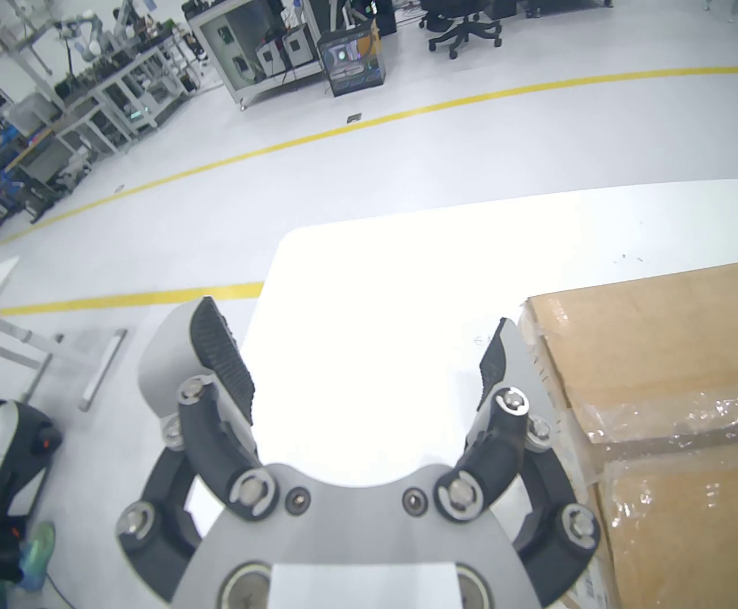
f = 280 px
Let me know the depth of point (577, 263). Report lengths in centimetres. Roughly 39.5 centimetres.
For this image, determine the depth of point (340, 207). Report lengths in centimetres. Roughly 156.8 centimetres.
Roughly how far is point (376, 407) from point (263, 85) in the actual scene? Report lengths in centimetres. Roughly 334.3 centimetres.
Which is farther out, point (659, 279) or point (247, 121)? Point (247, 121).
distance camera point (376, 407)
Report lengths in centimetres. Roughly 38.1 centimetres.
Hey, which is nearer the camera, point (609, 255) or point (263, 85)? Point (609, 255).
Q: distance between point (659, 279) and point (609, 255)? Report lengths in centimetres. Roughly 23.5 centimetres.
